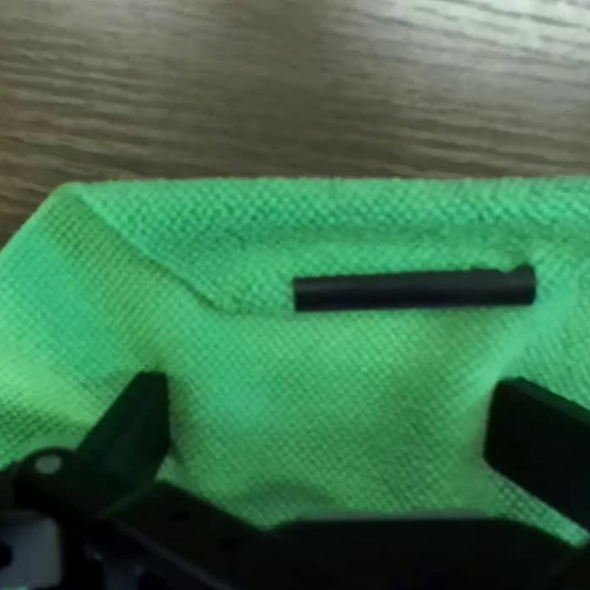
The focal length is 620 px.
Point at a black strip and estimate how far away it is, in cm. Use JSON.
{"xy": [433, 288], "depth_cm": 14.3}
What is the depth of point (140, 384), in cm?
14.7
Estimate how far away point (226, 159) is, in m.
0.154
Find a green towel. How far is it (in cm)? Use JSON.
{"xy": [328, 401], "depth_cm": 15.1}
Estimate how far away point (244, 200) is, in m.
0.139
